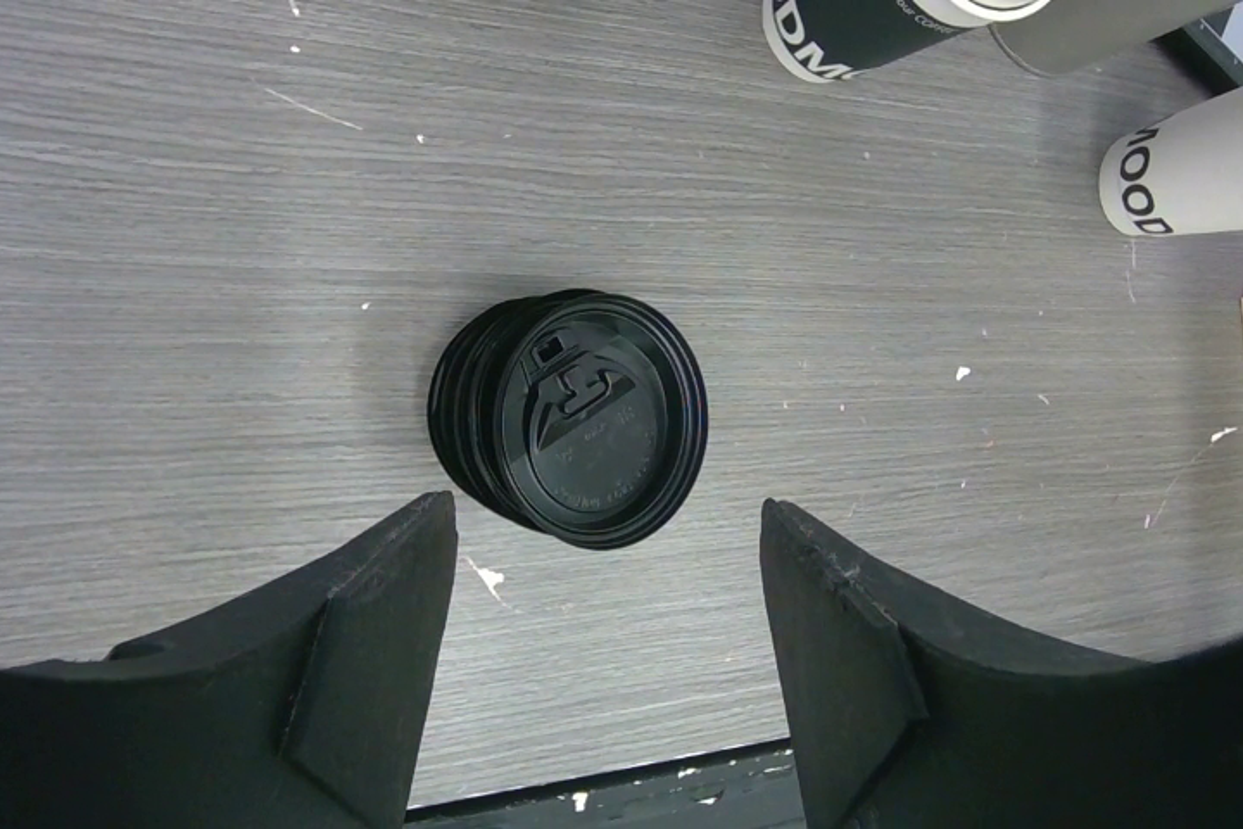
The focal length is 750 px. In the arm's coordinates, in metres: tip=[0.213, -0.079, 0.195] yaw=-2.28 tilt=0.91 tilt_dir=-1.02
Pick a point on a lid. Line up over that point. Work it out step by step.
Lid: at (599, 406)
Spot straight below the gripper: (487, 464)
Error right in the picture: about 0.043 m
Error up in the picture: about 0.020 m
Picture right, in the arm's axes = (cos(yaw), sin(yaw)) = (cos(-2.28), sin(-2.28)) = (-0.651, -0.759)
Picture up, in the arm's axes = (-sin(yaw), cos(yaw)) = (0.759, -0.651)
Move = error right * picture right + error up * picture up = 0.043 * (-0.651, -0.759) + 0.020 * (0.759, -0.651) = (-0.013, -0.046) m
Target = tip + move = (0.213, -0.079) + (-0.013, -0.046) = (0.200, -0.125) m
Distance to move = sqrt((-0.013)^2 + (-0.046)^2) = 0.048 m
Lined up before moving (within 0.02 m)? 0.048 >= 0.02, so no
